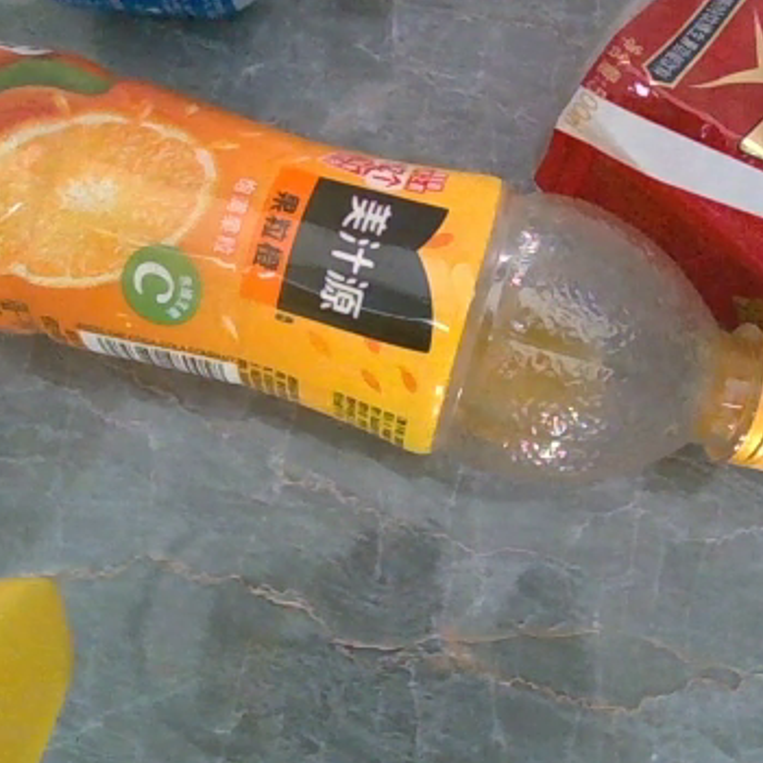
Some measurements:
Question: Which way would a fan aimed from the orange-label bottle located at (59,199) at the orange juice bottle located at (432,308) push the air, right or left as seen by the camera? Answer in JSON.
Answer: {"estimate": "right"}

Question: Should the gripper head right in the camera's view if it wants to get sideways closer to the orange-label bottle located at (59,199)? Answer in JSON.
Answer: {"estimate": "no"}

